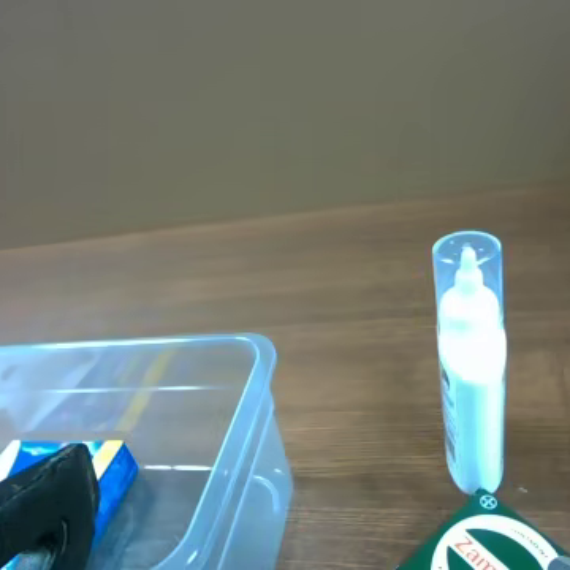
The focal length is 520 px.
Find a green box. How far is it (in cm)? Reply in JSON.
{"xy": [485, 539], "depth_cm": 22.3}
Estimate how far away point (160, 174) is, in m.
0.61
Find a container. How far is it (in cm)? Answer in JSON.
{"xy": [173, 395], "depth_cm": 29.3}
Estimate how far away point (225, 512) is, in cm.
18.5
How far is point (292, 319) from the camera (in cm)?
44.2
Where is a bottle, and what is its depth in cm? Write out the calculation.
Location: (467, 250)
Opposite edges: (441, 363), (506, 360)
Size in the image = √((506 − 441)² + (363 − 360)²) = 65 px
Physical size ≈ 2.8 cm
Distance = focal length × physical size ÷ size in the image = 520 × 2.8 ÷ 65 = 22.4 cm
